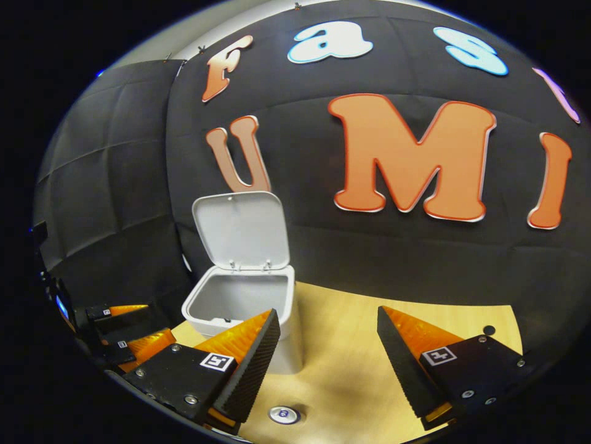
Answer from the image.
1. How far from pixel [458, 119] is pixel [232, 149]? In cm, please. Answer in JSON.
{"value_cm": 57.7}
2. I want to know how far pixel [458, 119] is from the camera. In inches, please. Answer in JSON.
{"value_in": 10.1}
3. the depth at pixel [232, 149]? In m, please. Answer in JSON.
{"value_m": 0.517}
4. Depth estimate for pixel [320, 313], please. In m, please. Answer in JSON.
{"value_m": 0.655}
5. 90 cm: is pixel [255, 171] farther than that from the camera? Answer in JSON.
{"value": false}
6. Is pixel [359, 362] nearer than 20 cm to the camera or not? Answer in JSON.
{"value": false}
